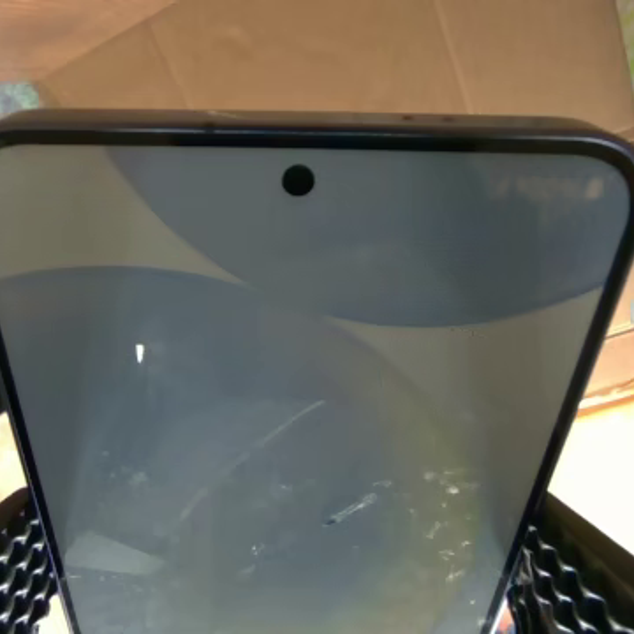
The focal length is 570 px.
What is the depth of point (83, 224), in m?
0.065
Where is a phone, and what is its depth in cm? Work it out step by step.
Position in the image: (296, 293)
Edge pixels: (0, 372), (589, 372)
Size in the image = 589 - 0 = 589 px
Physical size: about 7.7 cm
Distance from the camera = focal length * physical size / size in the image = 570 * 7.7 / 589 = 7.5 cm
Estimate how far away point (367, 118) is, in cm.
6.2
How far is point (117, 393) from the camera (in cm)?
7.7
